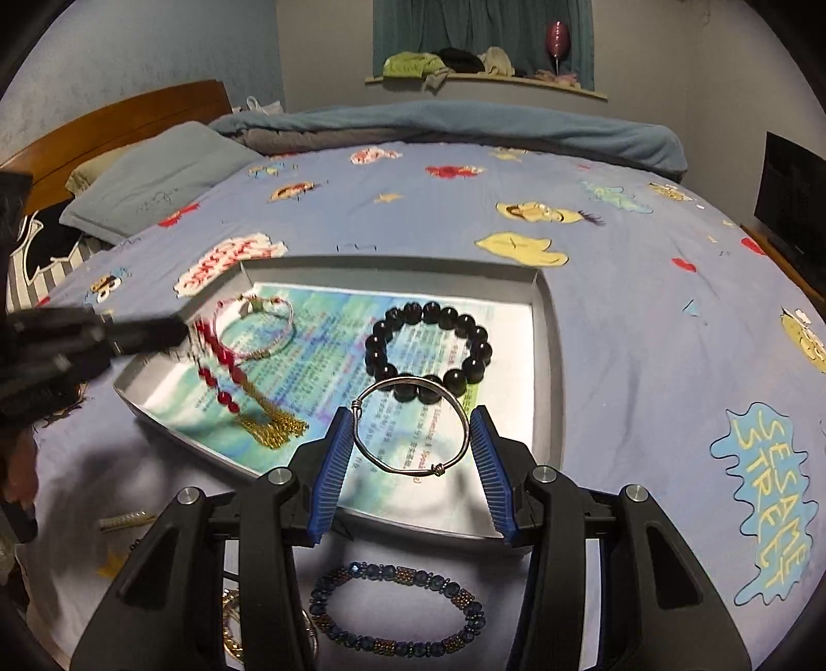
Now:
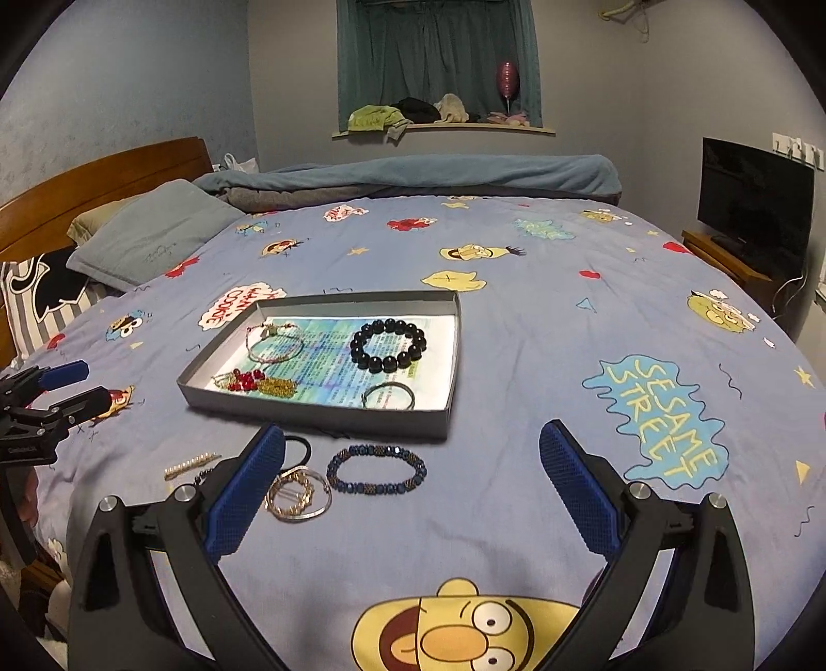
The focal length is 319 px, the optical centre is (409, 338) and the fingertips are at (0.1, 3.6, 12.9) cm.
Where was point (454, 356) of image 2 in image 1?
[541, 380]
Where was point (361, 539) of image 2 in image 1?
out of view
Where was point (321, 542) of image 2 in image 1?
out of view
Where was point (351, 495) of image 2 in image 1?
[352, 650]
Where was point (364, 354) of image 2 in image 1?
[387, 364]
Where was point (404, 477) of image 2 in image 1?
[445, 631]
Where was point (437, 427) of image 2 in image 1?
[509, 547]
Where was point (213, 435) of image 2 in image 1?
[154, 482]
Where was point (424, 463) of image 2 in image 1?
[480, 606]
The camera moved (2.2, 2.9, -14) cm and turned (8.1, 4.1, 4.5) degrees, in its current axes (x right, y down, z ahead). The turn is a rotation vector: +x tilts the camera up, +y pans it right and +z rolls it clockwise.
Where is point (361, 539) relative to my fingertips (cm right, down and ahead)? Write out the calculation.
In image 1: out of view, so can't triangulate
Depth by eye ≈ 17.3 cm
Right of the camera ≈ -3.0 cm
Down from the camera ≈ 12.9 cm
Offset = (right, down, depth) - fingertips = (-3.0, 12.9, 17.3) - (0.1, 3.6, 12.9) = (-3.1, 9.3, 4.4) cm
Between the fingers? no
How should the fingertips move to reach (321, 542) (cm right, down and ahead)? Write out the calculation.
In image 1: out of view, so can't triangulate
Depth by eye ≈ 17.1 cm
Right of the camera ≈ -5.7 cm
Down from the camera ≈ 13.3 cm
Offset = (right, down, depth) - fingertips = (-5.7, 13.3, 17.1) - (0.1, 3.6, 12.9) = (-5.8, 9.7, 4.2) cm
Between the fingers? no
